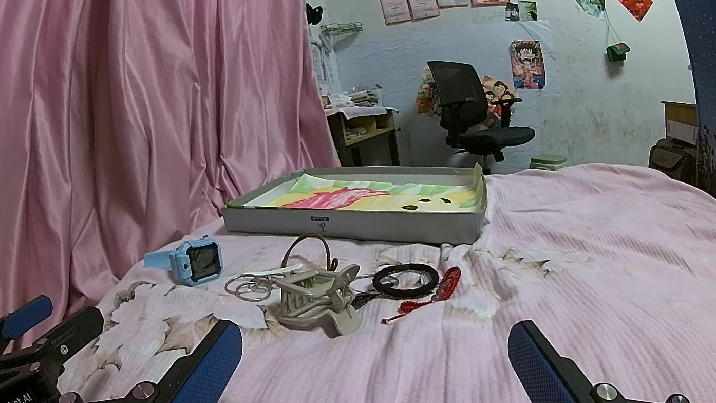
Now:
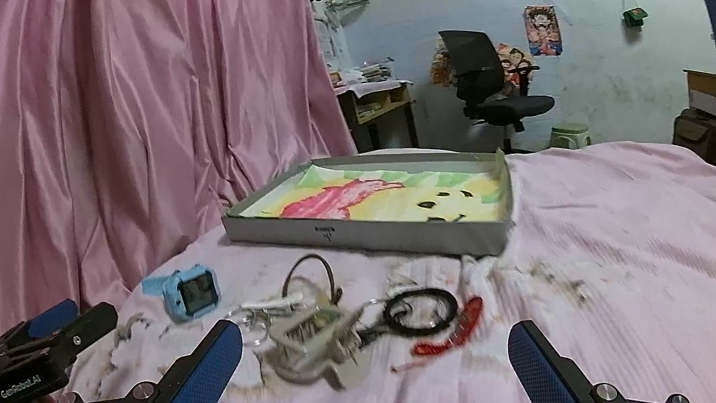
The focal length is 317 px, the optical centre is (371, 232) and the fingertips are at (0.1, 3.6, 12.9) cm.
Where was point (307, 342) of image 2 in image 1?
[310, 289]
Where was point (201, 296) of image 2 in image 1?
[204, 269]
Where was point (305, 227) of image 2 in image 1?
[302, 216]
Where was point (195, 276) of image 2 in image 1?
[204, 245]
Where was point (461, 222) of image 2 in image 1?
[441, 213]
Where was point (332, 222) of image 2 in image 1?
[327, 212]
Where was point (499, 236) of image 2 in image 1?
[474, 228]
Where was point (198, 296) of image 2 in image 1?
[203, 264]
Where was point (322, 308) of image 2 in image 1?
[320, 272]
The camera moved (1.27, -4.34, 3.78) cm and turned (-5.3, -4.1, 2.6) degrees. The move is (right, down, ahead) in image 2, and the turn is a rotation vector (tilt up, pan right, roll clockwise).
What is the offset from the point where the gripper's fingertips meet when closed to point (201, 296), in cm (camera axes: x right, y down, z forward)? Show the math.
Same point in image 1: (204, 269)
Lens distortion: too large to triangulate
Depth by eye ~ 24.1 cm
Right of the camera ~ -14.8 cm
Down from the camera ~ 5.5 cm
Offset = (right, down, depth) - fingertips = (-14.8, 5.5, 24.1) - (0.1, 3.6, 12.9) = (-14.9, 1.9, 11.2) cm
Would closing now pinch that exact spot? no
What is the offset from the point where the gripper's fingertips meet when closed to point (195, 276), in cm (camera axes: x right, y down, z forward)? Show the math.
Same point in image 1: (204, 245)
Lens distortion: too large to triangulate
Depth by eye ~ 23.8 cm
Right of the camera ~ -15.0 cm
Down from the camera ~ 3.8 cm
Offset = (right, down, depth) - fingertips = (-15.0, 3.8, 23.8) - (0.1, 3.6, 12.9) = (-15.1, 0.2, 10.9) cm
Would closing now pinch that exact spot? no
